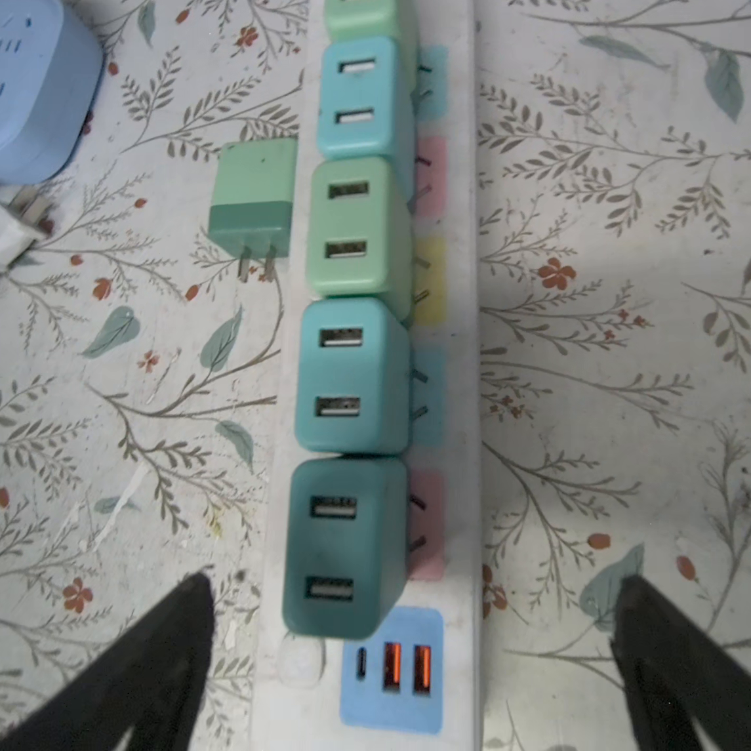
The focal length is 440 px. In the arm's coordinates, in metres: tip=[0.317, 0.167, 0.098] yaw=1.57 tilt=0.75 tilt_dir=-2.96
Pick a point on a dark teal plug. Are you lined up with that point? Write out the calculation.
Dark teal plug: pixel (347, 542)
Spot straight below the gripper: (436, 557)
Error right in the image: about -0.017 m
Error up in the image: about 0.009 m
Image right, in the arm's axes = (cos(yaw), sin(yaw)) = (cos(1.57), sin(1.57)) = (0.001, 1.000)
Image up, in the arm's axes = (-sin(yaw), cos(yaw)) = (-1.000, 0.001)
Move = error right * image right + error up * image up = -0.017 * (0.001, 1.000) + 0.009 * (-1.000, 0.001) = (-0.009, -0.017) m
Target = tip + move = (0.317, 0.167) + (-0.009, -0.017) = (0.308, 0.150) m
Length of the move = sqrt((-0.009)^2 + (-0.017)^2) = 0.019 m
Lined up (within 0.02 m)? 0.019 < 0.02, so yes
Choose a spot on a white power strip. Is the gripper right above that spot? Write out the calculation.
White power strip: pixel (462, 372)
Spot straight below the gripper: (436, 557)
Error right in the image: about 0.011 m
Error up in the image: about 0.057 m
Image right, in the arm's axes = (cos(yaw), sin(yaw)) = (cos(1.57), sin(1.57)) = (0.001, 1.000)
Image up, in the arm's axes = (-sin(yaw), cos(yaw)) = (-1.000, 0.001)
Move = error right * image right + error up * image up = 0.011 * (0.001, 1.000) + 0.057 * (-1.000, 0.001) = (-0.057, 0.011) m
Target = tip + move = (0.317, 0.167) + (-0.057, 0.011) = (0.260, 0.178) m
Length of the move = sqrt((-0.057)^2 + 0.011^2) = 0.058 m
Lined up (within 0.02 m)? 0.058 >= 0.02, so no
